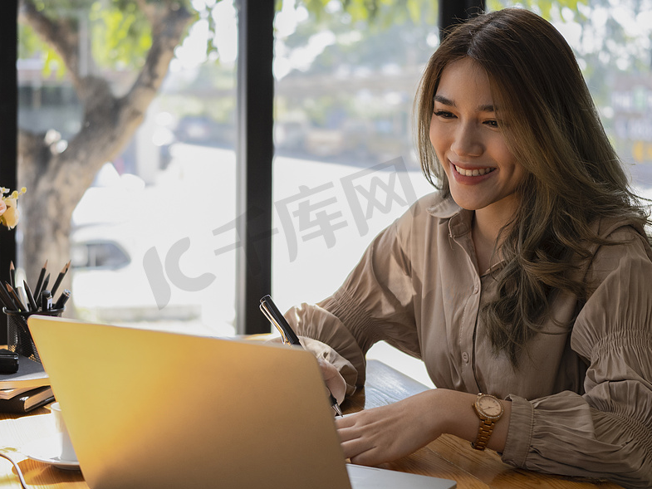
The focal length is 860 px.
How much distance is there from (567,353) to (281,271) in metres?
1.33

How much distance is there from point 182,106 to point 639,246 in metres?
1.53

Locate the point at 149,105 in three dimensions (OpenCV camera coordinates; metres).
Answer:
(-0.52, -0.41, 2.49)

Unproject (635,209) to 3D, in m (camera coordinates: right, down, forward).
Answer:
(0.51, -0.06, 1.44)

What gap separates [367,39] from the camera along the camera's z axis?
106 inches

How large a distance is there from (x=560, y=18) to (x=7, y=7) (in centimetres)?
177

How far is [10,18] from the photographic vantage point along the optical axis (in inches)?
91.3

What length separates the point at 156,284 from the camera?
8.37 ft

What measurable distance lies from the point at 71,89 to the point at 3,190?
827 mm

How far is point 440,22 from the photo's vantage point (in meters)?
2.74

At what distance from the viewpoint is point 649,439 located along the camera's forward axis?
3.76 feet

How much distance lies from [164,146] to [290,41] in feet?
1.63

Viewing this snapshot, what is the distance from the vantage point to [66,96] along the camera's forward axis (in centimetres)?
242

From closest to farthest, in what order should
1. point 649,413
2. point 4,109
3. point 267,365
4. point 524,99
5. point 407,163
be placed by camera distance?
point 267,365 → point 649,413 → point 524,99 → point 4,109 → point 407,163

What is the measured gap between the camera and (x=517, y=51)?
141 cm

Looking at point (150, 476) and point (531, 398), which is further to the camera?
point (531, 398)

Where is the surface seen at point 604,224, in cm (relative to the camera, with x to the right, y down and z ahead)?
(44, -3, 140)

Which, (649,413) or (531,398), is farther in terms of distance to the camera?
(531,398)

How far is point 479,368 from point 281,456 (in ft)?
2.26

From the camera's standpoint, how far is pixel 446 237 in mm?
1605

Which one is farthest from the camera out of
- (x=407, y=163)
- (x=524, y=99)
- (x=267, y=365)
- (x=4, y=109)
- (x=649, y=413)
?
(x=407, y=163)

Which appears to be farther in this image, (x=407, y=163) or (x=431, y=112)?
(x=407, y=163)

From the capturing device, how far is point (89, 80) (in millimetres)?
2439
